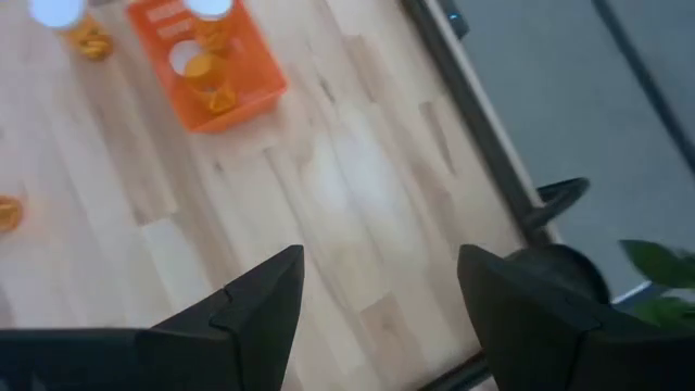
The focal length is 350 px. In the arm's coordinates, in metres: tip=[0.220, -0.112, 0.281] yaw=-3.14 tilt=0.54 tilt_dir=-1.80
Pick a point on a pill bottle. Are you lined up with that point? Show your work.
Pill bottle: at (63, 15)
Going straight down, the gripper lands at: (322, 257)
Error right in the image ≈ -0.257 m
Error up in the image ≈ 0.226 m
Image right, in the arm's axes = (cos(yaw), sin(yaw)) = (cos(-3.14), sin(-3.14)) = (-1.000, -0.002)
Image up, in the arm's axes = (-sin(yaw), cos(yaw)) = (0.002, -1.000)
Move = error right * image right + error up * image up = -0.257 * (-1.000, -0.002) + 0.226 * (0.002, -1.000) = (0.257, -0.225) m
Goal = tip + move = (0.220, -0.112) + (0.257, -0.225) = (0.477, -0.337) m
Distance to move = sqrt(0.257^2 + (-0.225)^2) = 0.342 m
Lined up (within 0.02 m)? 0.342 >= 0.02, so no
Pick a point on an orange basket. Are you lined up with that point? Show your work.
Orange basket: at (160, 17)
Going straight down, the gripper lands at: (322, 257)
Error right in the image ≈ -0.183 m
Error up in the image ≈ 0.253 m
Image right, in the arm's axes = (cos(yaw), sin(yaw)) = (cos(-3.14), sin(-3.14)) = (-1.000, -0.002)
Image up, in the arm's axes = (-sin(yaw), cos(yaw)) = (0.002, -1.000)
Move = error right * image right + error up * image up = -0.183 * (-1.000, -0.002) + 0.253 * (0.002, -1.000) = (0.184, -0.253) m
Goal = tip + move = (0.220, -0.112) + (0.184, -0.253) = (0.404, -0.365) m
Distance to move = sqrt(0.184^2 + (-0.253)^2) = 0.313 m
Lined up (within 0.02 m)? 0.313 >= 0.02, so no
